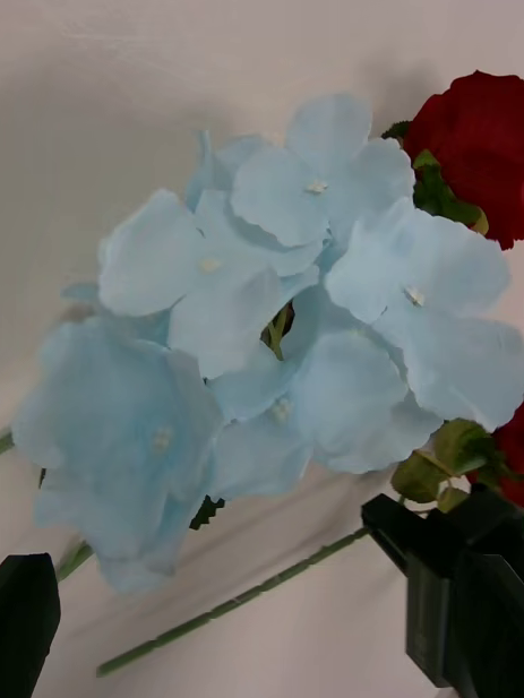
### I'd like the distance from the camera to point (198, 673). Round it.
approximately 29 centimetres

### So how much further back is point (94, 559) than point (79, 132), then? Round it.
approximately 5 centimetres

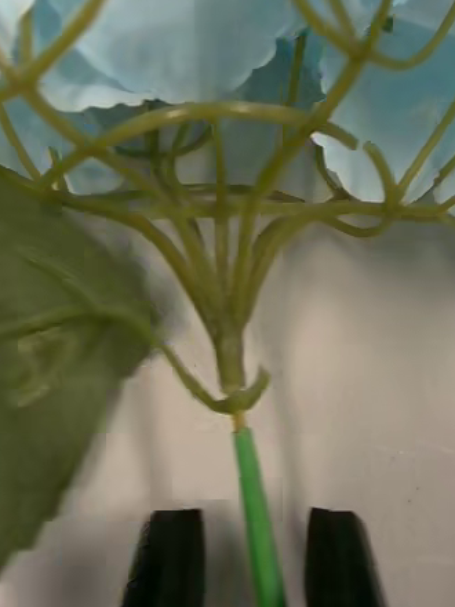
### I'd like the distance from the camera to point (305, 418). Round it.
approximately 12 centimetres

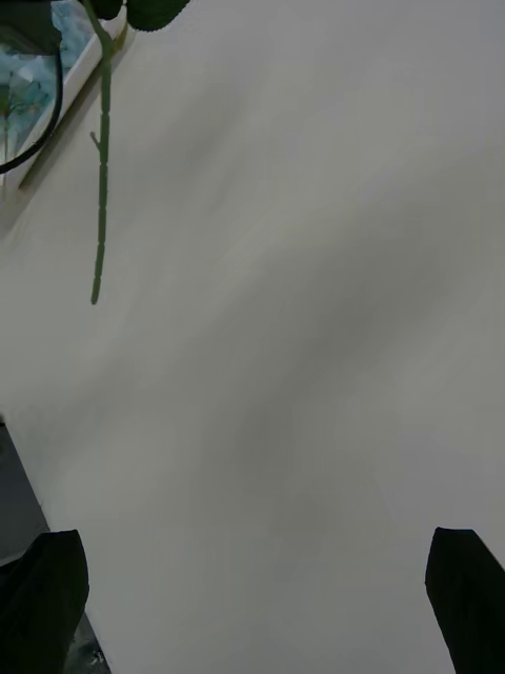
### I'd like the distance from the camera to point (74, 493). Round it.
approximately 46 centimetres

